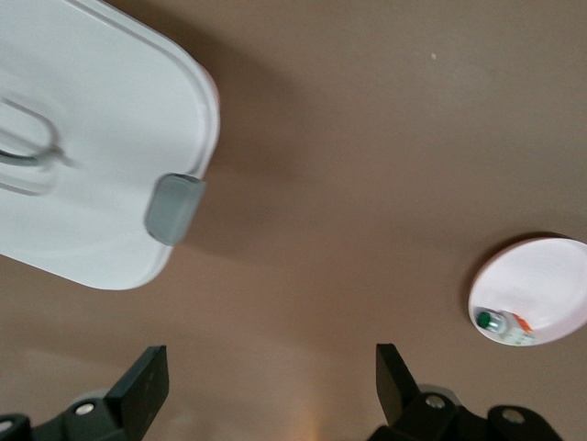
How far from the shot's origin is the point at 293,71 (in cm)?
39.6

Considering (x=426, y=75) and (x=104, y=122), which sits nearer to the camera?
(x=104, y=122)

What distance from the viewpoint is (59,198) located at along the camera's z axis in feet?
0.978

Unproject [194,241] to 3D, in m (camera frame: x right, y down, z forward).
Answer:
(-0.140, 0.027, 0.493)

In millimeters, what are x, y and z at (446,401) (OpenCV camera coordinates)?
(44, 52, 103)

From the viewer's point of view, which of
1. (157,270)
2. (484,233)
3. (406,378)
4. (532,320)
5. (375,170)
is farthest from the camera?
(532,320)

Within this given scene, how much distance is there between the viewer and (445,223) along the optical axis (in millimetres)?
471

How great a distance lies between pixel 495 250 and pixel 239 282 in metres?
0.363

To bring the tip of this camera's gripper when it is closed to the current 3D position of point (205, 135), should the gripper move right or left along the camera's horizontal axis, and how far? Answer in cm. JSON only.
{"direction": "left", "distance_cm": 5.9}

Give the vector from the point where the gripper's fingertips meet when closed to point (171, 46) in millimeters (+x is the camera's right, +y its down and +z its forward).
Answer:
(-77, -185, 87)

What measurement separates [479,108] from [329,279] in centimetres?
29.0

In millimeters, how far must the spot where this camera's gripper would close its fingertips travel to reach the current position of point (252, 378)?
489

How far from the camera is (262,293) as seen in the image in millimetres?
527

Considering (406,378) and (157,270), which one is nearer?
(406,378)

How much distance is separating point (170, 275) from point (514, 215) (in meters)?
0.482

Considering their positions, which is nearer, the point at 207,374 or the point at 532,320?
the point at 532,320

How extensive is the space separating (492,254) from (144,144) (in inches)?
18.11

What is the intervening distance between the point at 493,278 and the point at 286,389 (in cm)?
38.0

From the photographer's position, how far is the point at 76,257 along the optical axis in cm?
32.3

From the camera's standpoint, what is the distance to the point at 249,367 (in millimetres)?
593

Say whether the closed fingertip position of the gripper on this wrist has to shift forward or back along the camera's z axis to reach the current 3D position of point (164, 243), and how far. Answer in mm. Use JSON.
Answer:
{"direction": "forward", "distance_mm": 146}

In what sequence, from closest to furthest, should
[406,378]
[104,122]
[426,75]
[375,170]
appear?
[406,378] < [104,122] < [426,75] < [375,170]

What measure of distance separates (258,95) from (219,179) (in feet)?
0.380

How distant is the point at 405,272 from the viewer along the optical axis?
50.6cm

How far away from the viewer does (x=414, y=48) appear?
38.3cm

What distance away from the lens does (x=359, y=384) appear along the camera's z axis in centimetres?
60.4

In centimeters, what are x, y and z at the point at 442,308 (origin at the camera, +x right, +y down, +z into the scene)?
(22.1, 12.9, 53.1)
